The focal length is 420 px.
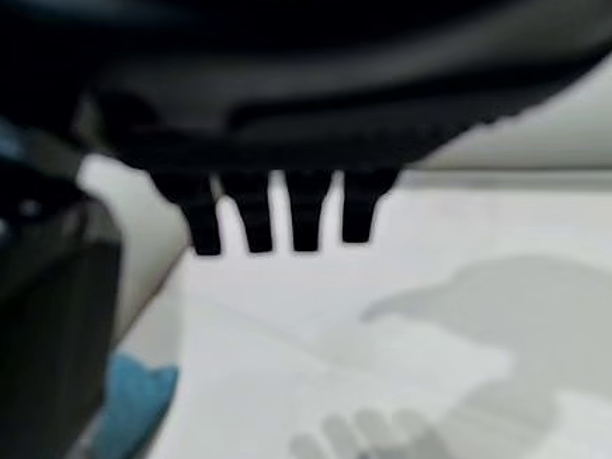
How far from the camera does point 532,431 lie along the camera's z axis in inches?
8.77

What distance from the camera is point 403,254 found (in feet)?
1.139

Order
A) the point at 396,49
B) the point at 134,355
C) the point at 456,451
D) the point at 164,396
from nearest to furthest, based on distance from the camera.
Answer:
the point at 396,49 → the point at 456,451 → the point at 164,396 → the point at 134,355

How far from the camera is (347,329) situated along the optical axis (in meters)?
0.333

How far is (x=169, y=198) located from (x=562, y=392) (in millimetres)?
231

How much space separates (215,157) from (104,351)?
4.3cm

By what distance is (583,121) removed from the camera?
290 mm

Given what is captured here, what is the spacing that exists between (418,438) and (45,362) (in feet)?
0.795

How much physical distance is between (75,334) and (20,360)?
1.0 centimetres

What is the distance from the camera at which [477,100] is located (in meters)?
0.062

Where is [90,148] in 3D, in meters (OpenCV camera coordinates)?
(-0.032, -0.012, 0.064)

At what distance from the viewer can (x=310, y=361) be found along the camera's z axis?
0.334 meters

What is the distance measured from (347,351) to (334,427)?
56mm

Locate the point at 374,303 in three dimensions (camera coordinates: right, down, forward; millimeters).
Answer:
(54, 59, 332)

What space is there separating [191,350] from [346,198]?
36.8 cm

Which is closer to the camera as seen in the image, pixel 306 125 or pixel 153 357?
pixel 306 125

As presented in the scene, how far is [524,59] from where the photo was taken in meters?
0.057

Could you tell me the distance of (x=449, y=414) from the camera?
25.0 centimetres

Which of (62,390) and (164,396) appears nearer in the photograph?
(62,390)

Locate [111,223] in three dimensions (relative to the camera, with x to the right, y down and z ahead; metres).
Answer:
(-0.034, -0.001, 0.073)

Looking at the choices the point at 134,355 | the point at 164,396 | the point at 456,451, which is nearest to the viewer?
the point at 456,451

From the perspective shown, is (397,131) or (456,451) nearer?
(397,131)

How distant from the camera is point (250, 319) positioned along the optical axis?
0.409 metres
